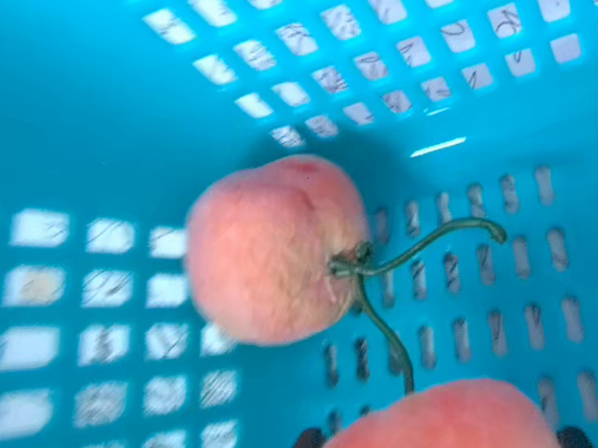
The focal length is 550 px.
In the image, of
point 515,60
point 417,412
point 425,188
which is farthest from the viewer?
point 425,188

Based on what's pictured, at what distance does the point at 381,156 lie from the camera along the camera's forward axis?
0.15m

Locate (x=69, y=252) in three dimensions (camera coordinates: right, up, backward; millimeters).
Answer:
(-44, -4, -130)

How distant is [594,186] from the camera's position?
0.383 feet

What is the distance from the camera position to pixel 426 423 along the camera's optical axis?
78 millimetres

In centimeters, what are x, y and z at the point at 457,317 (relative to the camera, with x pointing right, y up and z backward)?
(3.9, -2.1, -13.1)

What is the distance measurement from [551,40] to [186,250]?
0.09m

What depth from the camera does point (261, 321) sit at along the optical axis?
125 mm

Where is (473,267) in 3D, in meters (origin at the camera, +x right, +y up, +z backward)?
(0.043, -0.010, -0.131)

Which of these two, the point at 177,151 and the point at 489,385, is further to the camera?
the point at 177,151

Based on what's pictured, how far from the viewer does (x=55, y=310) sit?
0.417ft

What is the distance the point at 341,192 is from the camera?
0.13m

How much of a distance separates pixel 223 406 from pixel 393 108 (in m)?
0.08

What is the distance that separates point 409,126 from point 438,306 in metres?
0.04

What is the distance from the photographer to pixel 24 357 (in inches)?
4.82

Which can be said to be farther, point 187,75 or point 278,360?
point 278,360

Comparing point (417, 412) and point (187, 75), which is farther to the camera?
point (187, 75)

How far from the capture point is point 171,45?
12.5 cm

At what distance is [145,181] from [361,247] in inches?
2.07

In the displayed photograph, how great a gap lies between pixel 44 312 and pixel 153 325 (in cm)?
2.2

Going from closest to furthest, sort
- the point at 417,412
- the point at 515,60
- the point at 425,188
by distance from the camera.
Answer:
1. the point at 417,412
2. the point at 515,60
3. the point at 425,188

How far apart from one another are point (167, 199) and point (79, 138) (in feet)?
0.08

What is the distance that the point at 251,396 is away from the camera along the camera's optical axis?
151mm
